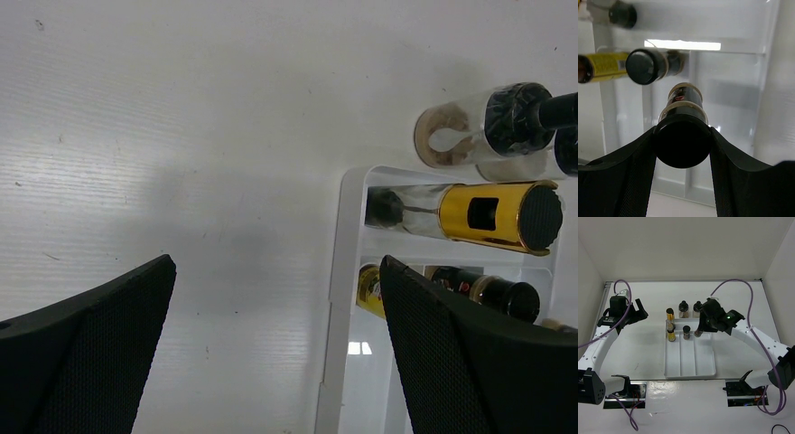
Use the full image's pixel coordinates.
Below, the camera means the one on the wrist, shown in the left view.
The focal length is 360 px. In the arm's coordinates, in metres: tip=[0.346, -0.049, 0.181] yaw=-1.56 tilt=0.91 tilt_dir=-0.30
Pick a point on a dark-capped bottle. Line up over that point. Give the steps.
Dark-capped bottle: pixel (492, 291)
Where the gripper would land: (213, 234)
Offset right in the picture ≈ 0.223 m
Offset up in the picture ≈ -0.048 m
Picture right, in the arm's axes = (cos(yaw), sin(yaw)) = (cos(-1.56), sin(-1.56)) = (0.011, -1.000)
Picture up, in the arm's axes = (-sin(yaw), cos(yaw)) = (1.000, 0.011)
Move = offset right × picture right + offset up × picture up = 0.223 × (0.011, -1.000) + (-0.048) × (1.000, 0.011) = (-0.046, -0.224) m
New position = tip + move = (0.346, -0.049) + (-0.046, -0.224) = (0.300, -0.273) m
Length of the move = √((-0.046)² + (-0.224)²) = 0.229 m
Lined up before moving (within 0.02 m)? 0.229 ≥ 0.02, so no
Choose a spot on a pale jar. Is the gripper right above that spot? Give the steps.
Pale jar: pixel (470, 131)
Where the gripper would land: (213, 234)
Offset right in the picture ≈ 0.212 m
Offset up in the picture ≈ 0.091 m
Picture right, in the arm's axes = (cos(yaw), sin(yaw)) = (cos(-1.56), sin(-1.56)) = (0.011, -1.000)
Picture up, in the arm's axes = (-sin(yaw), cos(yaw)) = (1.000, 0.011)
Move = offset right × picture right + offset up × picture up = 0.212 × (0.011, -1.000) + 0.091 × (1.000, 0.011) = (0.093, -0.211) m
New position = tip + move = (0.346, -0.049) + (0.093, -0.211) = (0.439, -0.260) m
Length of the move = √(0.093² + (-0.211)²) = 0.231 m
Lined up (within 0.02 m)? 0.231 ≥ 0.02, so no
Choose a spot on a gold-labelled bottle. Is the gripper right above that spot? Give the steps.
Gold-labelled bottle: pixel (487, 215)
Where the gripper would land: (213, 234)
Offset right in the picture ≈ 0.137 m
Offset up in the picture ≈ 0.019 m
Picture right, in the arm's axes = (cos(yaw), sin(yaw)) = (cos(-1.56), sin(-1.56)) = (0.011, -1.000)
Picture up, in the arm's axes = (-sin(yaw), cos(yaw)) = (1.000, 0.011)
Move = offset right × picture right + offset up × picture up = 0.137 × (0.011, -1.000) + 0.019 × (1.000, 0.011) = (0.021, -0.137) m
New position = tip + move = (0.346, -0.049) + (0.021, -0.137) = (0.367, -0.186) m
Length of the move = √(0.021² + (-0.137)²) = 0.139 m
Lined up (within 0.02 m)? 0.139 ≥ 0.02, so no
